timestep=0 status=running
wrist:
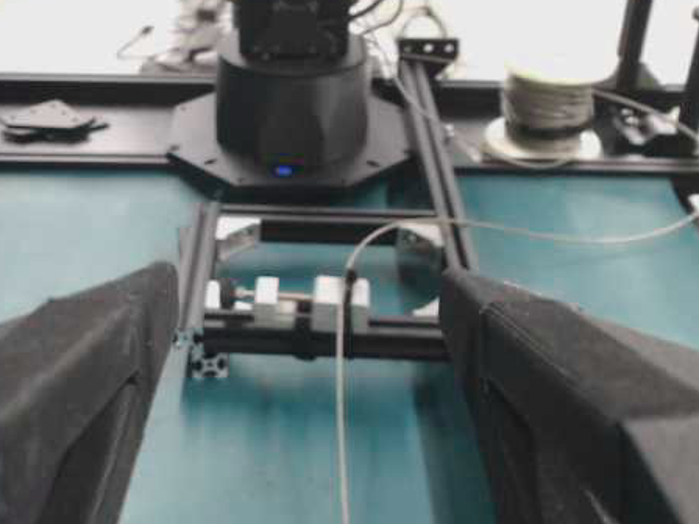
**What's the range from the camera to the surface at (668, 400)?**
Approx. 3.9 in.

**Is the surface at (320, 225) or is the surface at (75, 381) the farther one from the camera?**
The surface at (320, 225).

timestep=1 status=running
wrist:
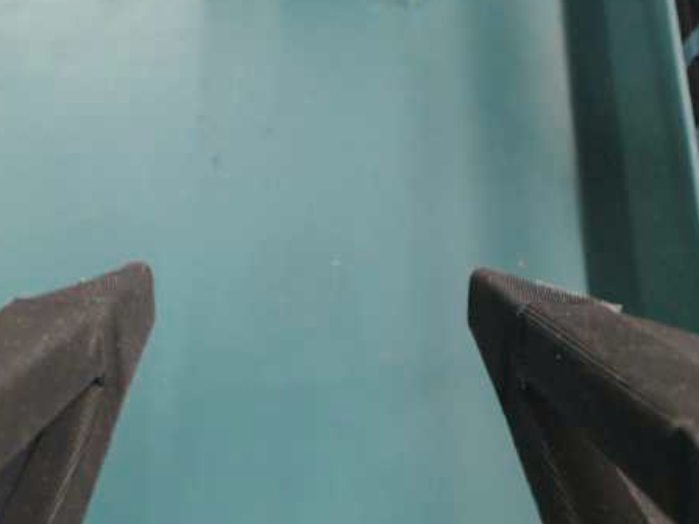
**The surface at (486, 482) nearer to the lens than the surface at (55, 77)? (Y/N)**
Y.

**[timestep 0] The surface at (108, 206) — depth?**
Approx. 29.8 in.

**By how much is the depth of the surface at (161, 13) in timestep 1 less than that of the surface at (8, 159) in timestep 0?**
20.2 in.

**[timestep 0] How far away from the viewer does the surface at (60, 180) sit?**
Approx. 31.0 in.

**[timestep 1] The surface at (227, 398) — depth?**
Approx. 9.7 in.

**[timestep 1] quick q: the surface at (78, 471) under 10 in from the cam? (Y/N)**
Y.

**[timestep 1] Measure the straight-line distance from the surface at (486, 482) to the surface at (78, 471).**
Approx. 5.4 in.

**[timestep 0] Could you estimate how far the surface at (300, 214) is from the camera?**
Approx. 28.1 in.

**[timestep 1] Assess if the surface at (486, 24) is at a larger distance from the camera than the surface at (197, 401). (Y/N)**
Y.

